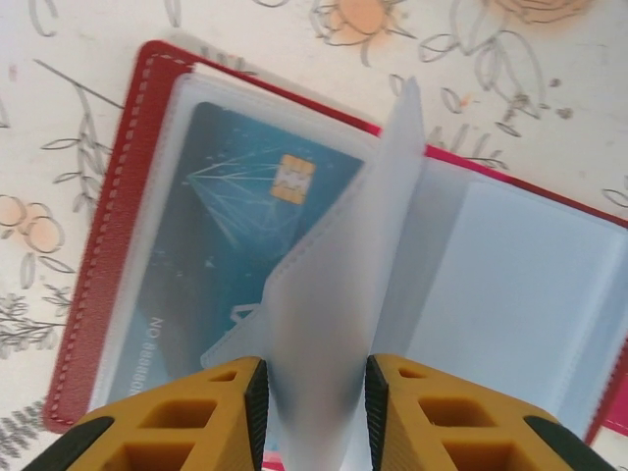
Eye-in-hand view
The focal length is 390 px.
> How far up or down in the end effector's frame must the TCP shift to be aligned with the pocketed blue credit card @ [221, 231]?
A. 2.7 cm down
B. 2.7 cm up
B.
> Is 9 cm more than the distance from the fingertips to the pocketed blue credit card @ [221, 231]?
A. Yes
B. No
A.
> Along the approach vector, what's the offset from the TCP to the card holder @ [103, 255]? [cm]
2.1 cm.
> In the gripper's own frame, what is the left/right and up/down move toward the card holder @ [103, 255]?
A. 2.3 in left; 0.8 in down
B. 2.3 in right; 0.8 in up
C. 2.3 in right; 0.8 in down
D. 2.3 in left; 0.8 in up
D.
